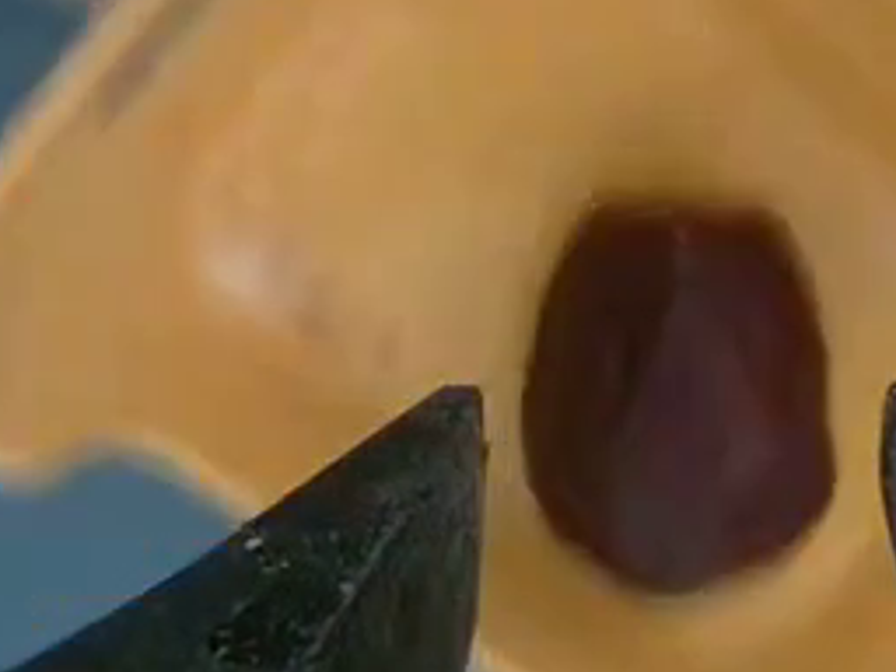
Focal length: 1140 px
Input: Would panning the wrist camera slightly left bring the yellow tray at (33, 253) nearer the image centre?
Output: yes
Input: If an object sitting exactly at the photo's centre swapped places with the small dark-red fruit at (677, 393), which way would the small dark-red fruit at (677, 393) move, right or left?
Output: left
